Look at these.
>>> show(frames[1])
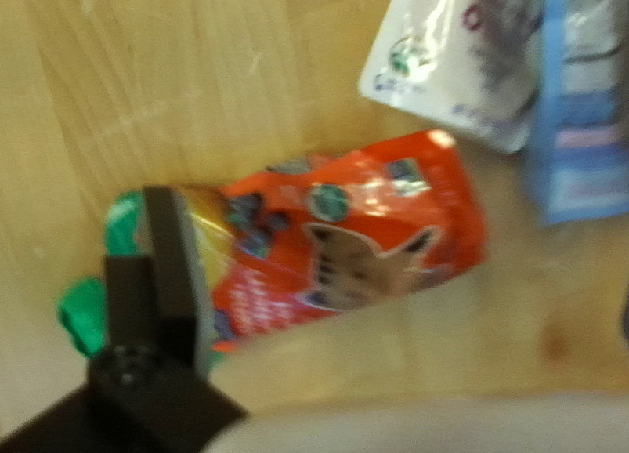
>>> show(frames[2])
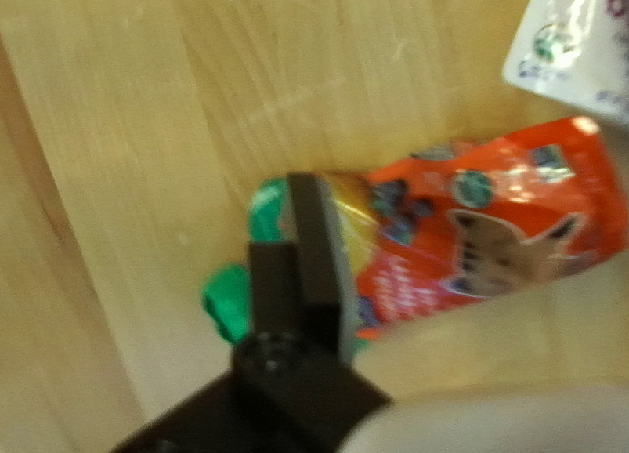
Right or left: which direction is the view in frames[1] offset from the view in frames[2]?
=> Right
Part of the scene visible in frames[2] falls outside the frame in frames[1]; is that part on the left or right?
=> Left
